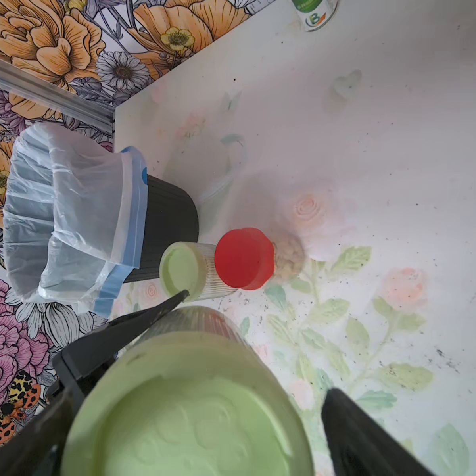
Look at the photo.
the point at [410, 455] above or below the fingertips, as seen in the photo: below
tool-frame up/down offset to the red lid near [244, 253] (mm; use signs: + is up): -54
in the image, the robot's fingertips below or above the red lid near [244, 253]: below
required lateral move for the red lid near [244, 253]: right
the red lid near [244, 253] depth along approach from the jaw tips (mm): 211
